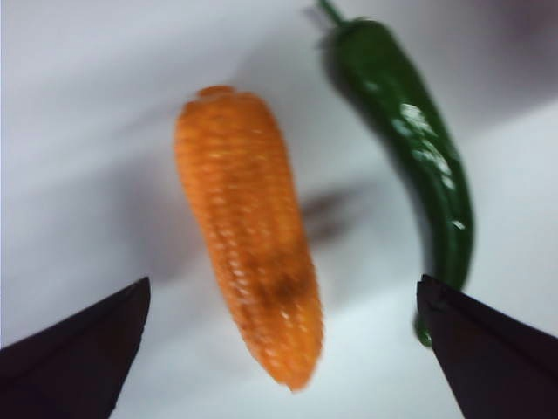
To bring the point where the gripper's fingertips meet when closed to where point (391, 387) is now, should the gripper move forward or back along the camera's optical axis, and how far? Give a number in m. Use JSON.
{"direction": "back", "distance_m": 0.028}

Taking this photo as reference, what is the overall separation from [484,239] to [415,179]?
0.057 m

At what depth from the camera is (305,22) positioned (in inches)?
8.21

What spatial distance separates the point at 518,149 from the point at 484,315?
0.536 ft

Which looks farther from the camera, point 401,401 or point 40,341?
point 401,401

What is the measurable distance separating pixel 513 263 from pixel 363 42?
0.144m

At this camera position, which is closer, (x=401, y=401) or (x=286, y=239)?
(x=401, y=401)

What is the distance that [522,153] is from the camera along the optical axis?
21.6 centimetres

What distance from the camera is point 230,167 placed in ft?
0.501

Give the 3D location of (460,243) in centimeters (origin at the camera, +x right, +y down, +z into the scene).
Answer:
(8.6, 1.6, 19.5)

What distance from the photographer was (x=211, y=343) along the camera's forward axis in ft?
0.691

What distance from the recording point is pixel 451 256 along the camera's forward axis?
198mm

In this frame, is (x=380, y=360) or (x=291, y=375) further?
(x=291, y=375)

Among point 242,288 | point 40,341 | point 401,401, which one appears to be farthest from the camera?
point 242,288

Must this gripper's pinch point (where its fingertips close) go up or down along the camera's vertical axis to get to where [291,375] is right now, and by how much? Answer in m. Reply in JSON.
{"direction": "down", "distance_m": 0.044}

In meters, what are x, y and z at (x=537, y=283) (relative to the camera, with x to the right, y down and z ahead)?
(0.139, 0.040, 0.220)

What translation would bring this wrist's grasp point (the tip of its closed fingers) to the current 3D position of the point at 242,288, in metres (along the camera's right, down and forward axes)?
(-0.017, 0.005, 0.030)

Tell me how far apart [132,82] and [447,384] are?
0.194 m

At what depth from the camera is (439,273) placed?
204 millimetres

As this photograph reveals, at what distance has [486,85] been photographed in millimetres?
212

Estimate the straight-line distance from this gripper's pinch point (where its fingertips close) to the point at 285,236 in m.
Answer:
0.035

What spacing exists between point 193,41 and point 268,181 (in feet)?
0.324

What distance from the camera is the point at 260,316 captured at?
0.163 meters

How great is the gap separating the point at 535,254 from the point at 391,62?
0.134 meters

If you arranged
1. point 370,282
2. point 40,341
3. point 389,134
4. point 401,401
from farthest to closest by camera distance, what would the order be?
point 370,282, point 389,134, point 401,401, point 40,341

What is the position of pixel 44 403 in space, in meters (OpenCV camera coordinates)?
(-0.032, 0.026, 0.053)

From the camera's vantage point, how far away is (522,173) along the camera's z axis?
0.216m
